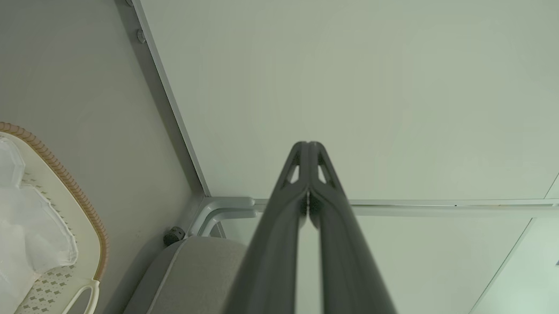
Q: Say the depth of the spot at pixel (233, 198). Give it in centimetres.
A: The depth is 96.9 centimeters.
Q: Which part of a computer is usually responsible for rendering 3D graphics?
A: The graphics processor (GPU)
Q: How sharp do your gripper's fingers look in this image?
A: They look blurry, especially toward the bottom of the image where they are closest to the camera.
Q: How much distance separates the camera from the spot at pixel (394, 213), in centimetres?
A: I'd say 91.0 centimeters.
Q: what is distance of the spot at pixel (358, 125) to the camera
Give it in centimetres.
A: 71.0 centimeters, roughly.
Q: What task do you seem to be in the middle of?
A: It isn't clear from this view, though it may involve the container with white, filmy material in it, as your gripper isn't visibly holding anything.
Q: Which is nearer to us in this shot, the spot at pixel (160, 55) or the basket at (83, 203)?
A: That's the basket at (83, 203).
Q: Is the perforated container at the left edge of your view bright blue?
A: No, the perforated container is cream or off-white, with a tan rim.
